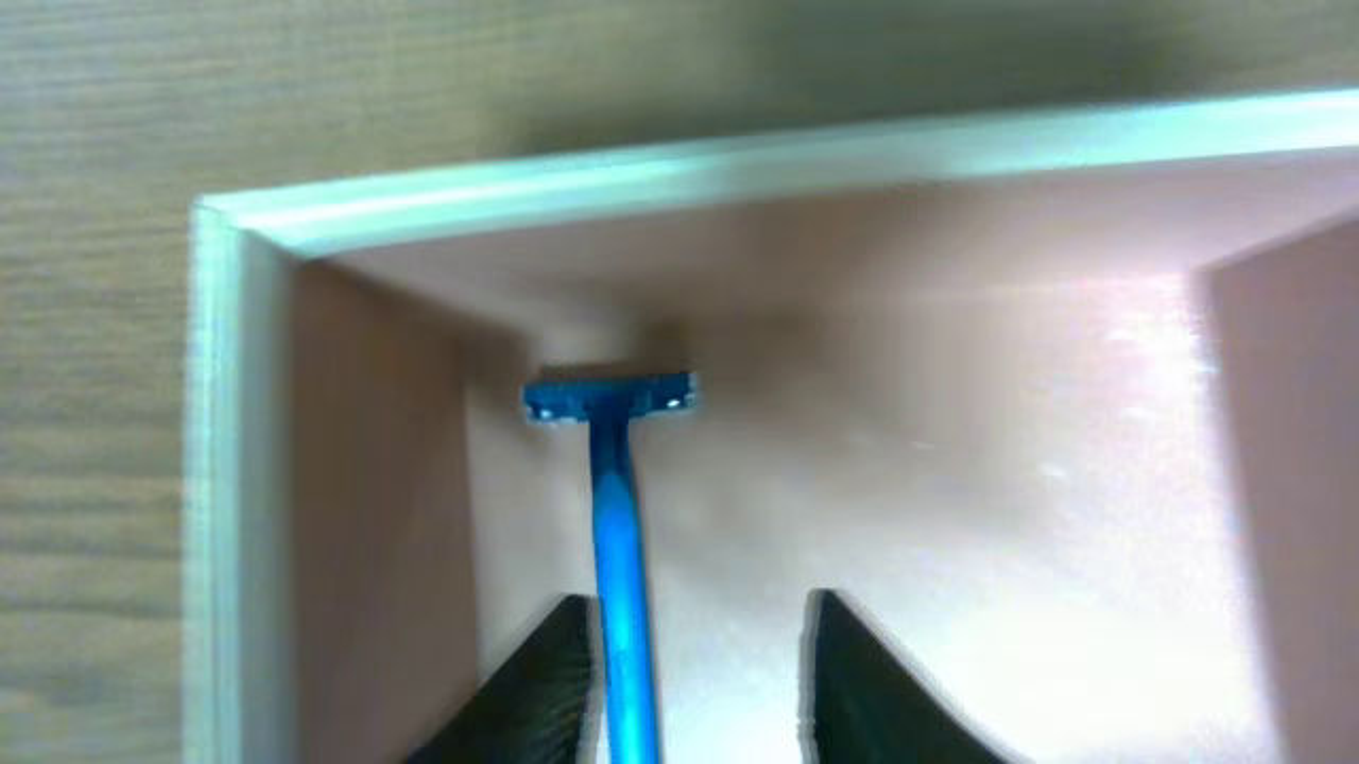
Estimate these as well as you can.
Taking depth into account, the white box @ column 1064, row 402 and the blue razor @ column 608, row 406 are 0.113 metres apart.
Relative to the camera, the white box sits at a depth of 0.170 metres.
